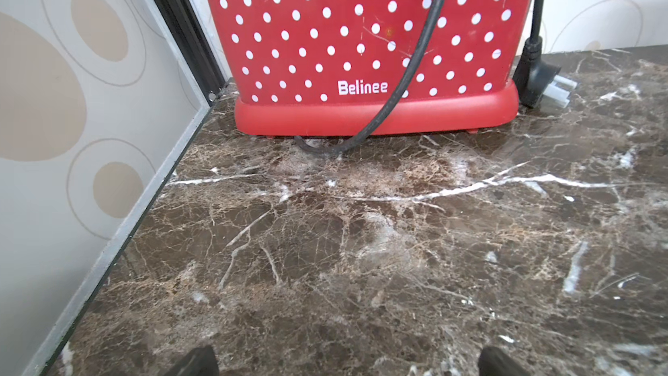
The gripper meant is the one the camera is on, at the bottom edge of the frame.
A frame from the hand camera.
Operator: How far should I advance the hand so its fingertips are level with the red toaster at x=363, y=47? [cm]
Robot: 18.1 cm
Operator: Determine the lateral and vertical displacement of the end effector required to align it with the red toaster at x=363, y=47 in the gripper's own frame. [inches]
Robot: 0.6 in right, then 3.8 in up
